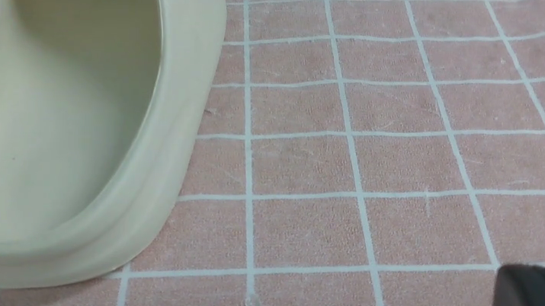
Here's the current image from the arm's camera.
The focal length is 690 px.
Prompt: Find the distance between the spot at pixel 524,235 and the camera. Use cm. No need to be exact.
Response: around 29 cm

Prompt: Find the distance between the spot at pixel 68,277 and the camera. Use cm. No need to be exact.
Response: around 26 cm

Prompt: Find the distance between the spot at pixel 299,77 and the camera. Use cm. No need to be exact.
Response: around 37 cm

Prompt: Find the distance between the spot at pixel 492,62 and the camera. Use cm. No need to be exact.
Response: around 38 cm

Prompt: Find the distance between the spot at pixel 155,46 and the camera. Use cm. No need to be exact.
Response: around 35 cm

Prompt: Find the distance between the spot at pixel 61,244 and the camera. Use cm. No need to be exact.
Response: around 25 cm

